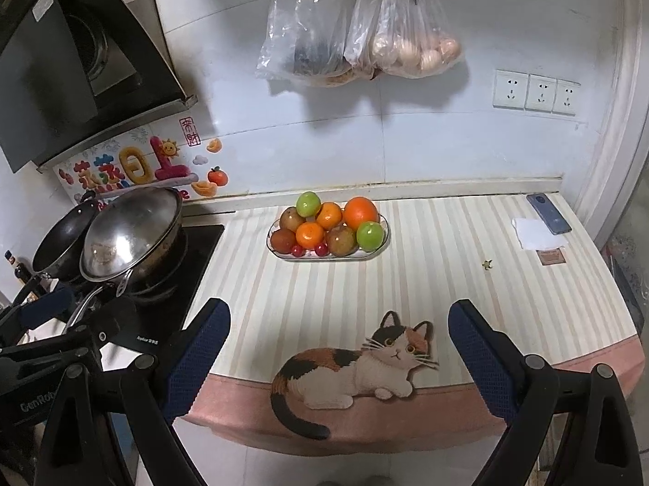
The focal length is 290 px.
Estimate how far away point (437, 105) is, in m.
0.56
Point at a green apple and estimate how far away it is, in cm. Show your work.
Pixel: (368, 235)
Opposite edges: (370, 221), (370, 252)
Apparent size = 252 − 221 = 31 px
Physical size ≈ 6.2 cm
Depth = focal length × physical size / apparent size = 290 × 6.2 / 31 = 58.0 cm
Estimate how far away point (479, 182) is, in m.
0.68
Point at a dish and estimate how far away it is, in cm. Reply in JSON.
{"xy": [326, 256], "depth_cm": 60.4}
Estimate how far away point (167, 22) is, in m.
0.42
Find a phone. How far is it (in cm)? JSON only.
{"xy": [548, 213], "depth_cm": 60.9}
